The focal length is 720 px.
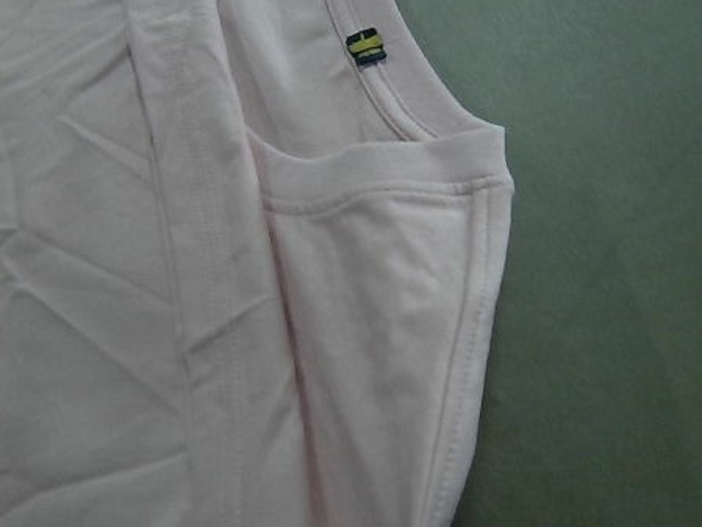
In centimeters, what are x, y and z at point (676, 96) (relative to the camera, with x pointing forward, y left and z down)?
(24.5, -11.2, -5.8)

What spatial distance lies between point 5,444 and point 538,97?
21.2cm

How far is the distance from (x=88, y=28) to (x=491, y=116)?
0.544ft

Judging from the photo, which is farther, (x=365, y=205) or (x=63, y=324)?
(x=63, y=324)

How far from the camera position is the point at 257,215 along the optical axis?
0.24 meters

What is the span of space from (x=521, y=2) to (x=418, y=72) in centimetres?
4.9

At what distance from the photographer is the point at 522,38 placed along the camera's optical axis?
259mm

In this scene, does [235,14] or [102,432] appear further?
[235,14]

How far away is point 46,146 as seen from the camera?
27.5 cm

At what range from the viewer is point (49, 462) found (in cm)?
23.3

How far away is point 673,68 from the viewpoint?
24.9 centimetres

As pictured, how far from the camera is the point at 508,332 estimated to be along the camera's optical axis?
0.740ft

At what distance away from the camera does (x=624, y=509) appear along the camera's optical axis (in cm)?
20.7

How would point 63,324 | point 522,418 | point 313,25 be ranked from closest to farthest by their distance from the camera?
1. point 522,418
2. point 63,324
3. point 313,25

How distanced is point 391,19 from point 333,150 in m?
0.06

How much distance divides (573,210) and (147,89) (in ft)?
0.53

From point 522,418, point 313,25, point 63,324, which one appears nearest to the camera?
point 522,418

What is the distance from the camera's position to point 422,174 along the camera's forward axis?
232 millimetres

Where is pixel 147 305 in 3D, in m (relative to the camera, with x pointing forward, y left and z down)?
(0.247, 0.069, 0.014)

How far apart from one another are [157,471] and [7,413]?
56 millimetres

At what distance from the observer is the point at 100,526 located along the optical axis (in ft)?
0.74

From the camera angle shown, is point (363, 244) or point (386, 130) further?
point (386, 130)

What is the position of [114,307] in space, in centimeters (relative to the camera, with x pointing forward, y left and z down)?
(24.9, 8.1, 1.5)
